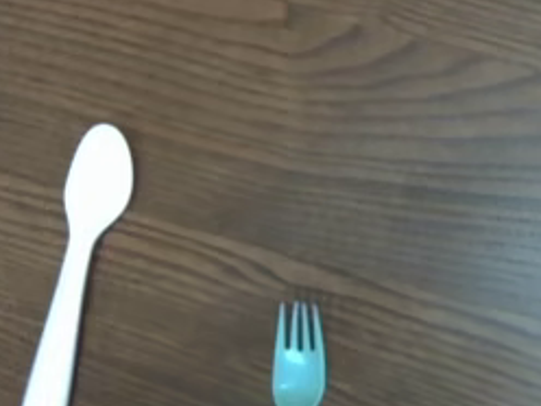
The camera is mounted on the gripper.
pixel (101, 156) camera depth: 376 mm.
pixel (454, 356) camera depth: 327 mm.
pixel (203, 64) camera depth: 378 mm.
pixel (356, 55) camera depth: 359 mm.
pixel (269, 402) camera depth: 348 mm.
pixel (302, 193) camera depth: 356 mm.
